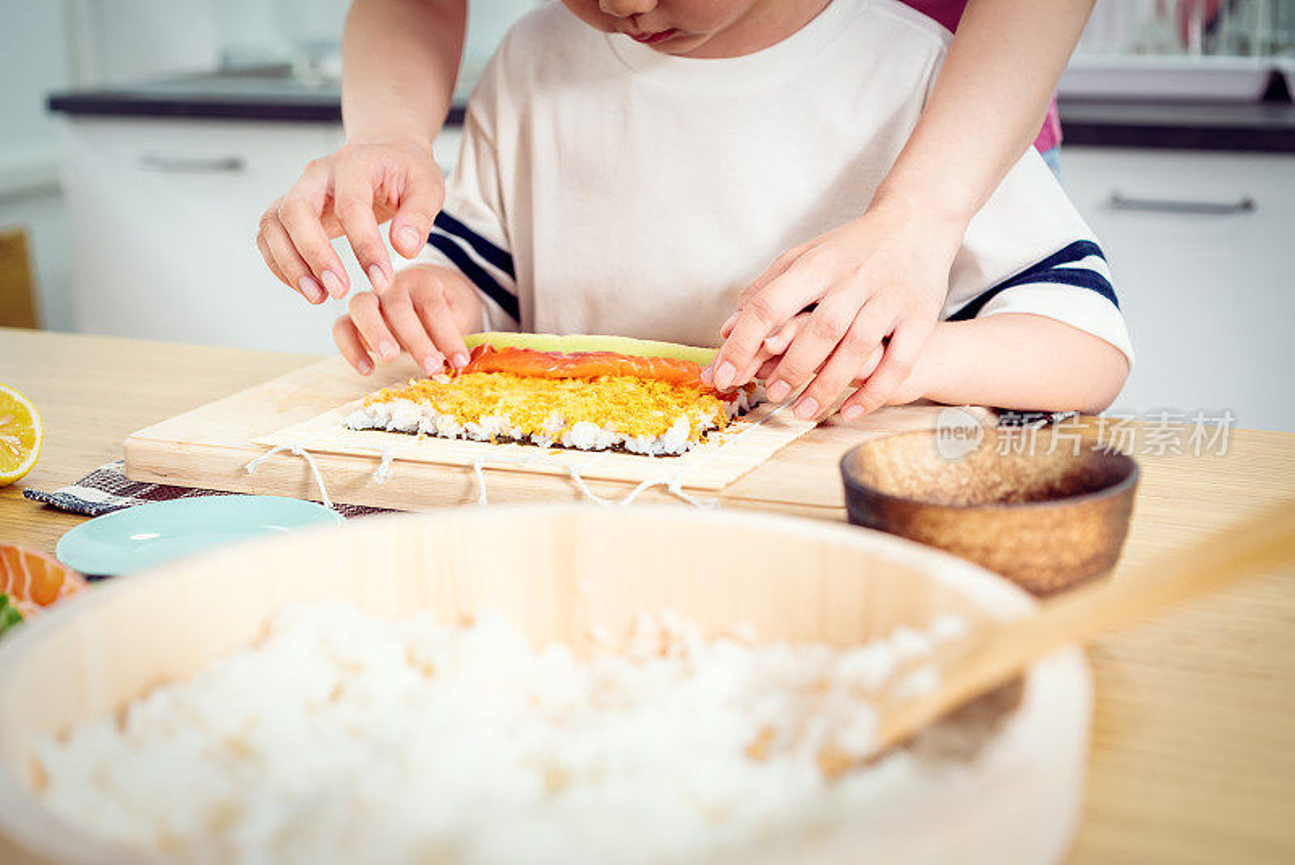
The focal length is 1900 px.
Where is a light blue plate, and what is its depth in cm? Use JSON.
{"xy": [180, 528], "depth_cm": 88.2}
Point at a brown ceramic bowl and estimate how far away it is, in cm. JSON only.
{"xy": [999, 502], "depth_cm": 81.7}
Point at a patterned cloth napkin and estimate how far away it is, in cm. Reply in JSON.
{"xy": [144, 493], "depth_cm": 99.5}
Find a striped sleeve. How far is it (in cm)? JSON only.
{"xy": [476, 230], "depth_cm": 131.2}
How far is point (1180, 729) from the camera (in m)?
0.74
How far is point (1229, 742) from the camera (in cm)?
73.0
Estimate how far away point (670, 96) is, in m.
1.25
